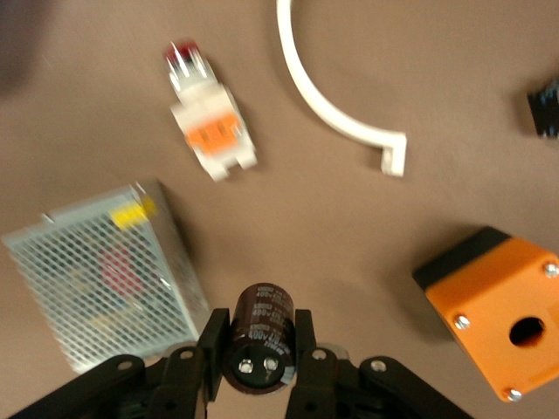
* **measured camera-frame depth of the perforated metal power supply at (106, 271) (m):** 0.221
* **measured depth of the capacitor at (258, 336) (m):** 0.127
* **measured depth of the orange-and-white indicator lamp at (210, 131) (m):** 0.208
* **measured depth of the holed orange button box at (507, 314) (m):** 0.188
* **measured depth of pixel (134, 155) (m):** 0.242
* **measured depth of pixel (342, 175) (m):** 0.241
